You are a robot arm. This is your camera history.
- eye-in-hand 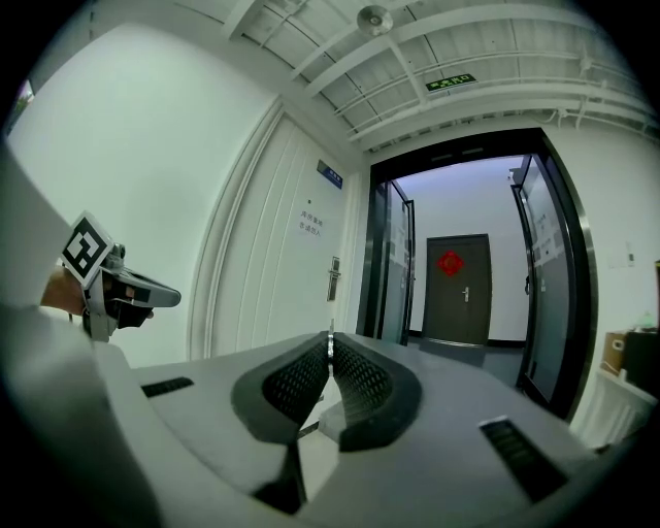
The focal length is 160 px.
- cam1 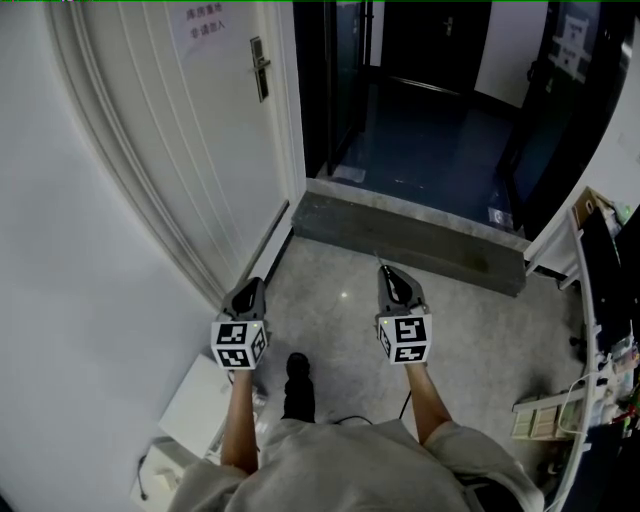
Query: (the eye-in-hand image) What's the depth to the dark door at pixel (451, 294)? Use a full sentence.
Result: Seen from the camera, the dark door at pixel (451, 294) lies at a depth of 2.84m.
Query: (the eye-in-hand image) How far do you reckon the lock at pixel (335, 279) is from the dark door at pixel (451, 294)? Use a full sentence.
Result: The straight-line distance between the lock at pixel (335, 279) and the dark door at pixel (451, 294) is 3.09m.
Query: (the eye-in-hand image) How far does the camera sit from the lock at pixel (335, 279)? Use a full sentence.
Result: The scene depth at the lock at pixel (335, 279) is 1.18m.
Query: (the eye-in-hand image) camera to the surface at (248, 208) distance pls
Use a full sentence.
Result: The surface at (248, 208) is at a depth of 0.72m.
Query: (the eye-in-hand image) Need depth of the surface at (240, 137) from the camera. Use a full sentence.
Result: In camera coordinates, the surface at (240, 137) has a depth of 0.63m.
